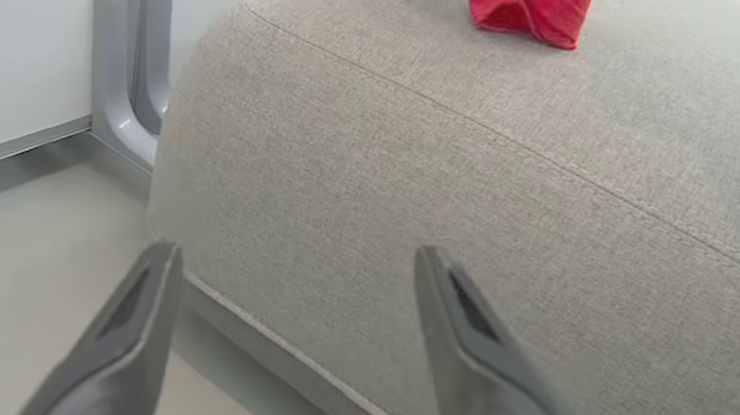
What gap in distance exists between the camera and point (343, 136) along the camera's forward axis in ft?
1.133

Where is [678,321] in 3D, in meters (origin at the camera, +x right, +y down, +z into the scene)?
(0.146, 0.055, 0.300)

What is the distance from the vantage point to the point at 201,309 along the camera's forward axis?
0.454 m

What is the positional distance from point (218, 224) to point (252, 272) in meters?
0.041

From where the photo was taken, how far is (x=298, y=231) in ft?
1.197

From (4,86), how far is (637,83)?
0.515 m

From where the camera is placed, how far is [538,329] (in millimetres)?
321

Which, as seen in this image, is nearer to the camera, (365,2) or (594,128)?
(594,128)

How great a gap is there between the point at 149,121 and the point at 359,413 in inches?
16.88

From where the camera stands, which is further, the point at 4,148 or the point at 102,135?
the point at 102,135

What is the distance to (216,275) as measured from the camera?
0.421 m

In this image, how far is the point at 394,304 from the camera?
35.2 cm

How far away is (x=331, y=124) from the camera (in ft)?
1.139

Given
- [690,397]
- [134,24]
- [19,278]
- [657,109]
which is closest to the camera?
[690,397]

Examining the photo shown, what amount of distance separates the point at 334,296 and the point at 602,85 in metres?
0.199

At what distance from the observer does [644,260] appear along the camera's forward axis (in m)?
0.305

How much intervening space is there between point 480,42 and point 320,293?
7.23 inches

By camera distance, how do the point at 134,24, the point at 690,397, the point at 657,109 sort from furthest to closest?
the point at 134,24, the point at 657,109, the point at 690,397

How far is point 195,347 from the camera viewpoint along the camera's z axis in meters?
0.503

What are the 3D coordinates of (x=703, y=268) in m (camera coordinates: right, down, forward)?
(0.157, 0.029, 0.300)

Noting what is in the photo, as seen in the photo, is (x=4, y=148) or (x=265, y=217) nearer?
(x=265, y=217)

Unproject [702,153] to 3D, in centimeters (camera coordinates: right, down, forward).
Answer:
(17.0, -2.8, 33.0)

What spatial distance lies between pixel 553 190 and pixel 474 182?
3.9 centimetres
